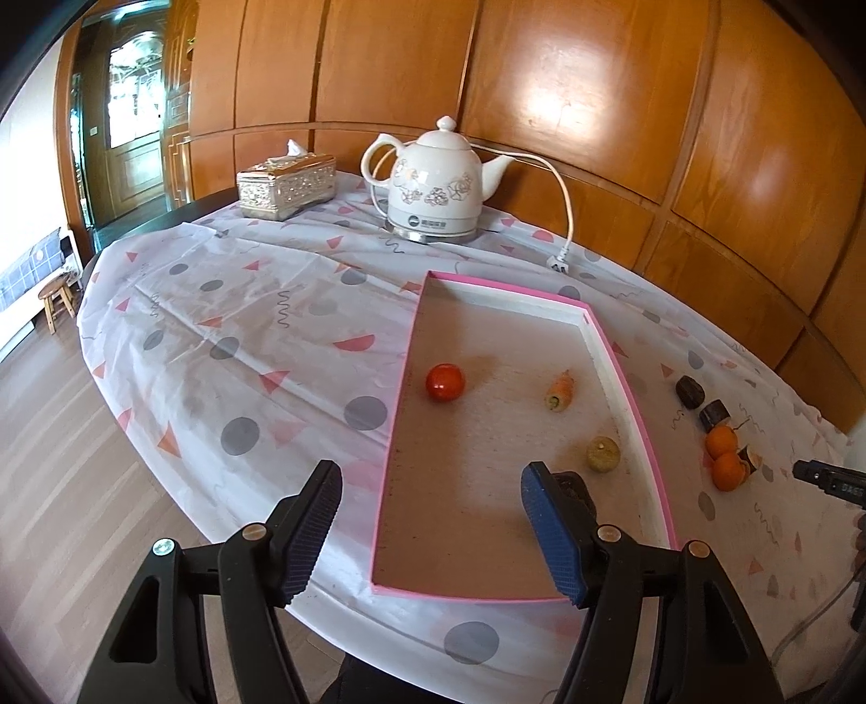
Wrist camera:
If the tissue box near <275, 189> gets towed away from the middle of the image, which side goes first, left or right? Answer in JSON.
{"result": "left"}
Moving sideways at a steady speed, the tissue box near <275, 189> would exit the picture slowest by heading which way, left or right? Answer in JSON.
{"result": "right"}
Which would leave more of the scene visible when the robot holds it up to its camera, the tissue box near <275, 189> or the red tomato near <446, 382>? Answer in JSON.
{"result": "the red tomato"}
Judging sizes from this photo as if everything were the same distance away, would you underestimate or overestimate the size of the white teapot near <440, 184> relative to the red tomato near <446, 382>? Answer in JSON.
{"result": "underestimate"}
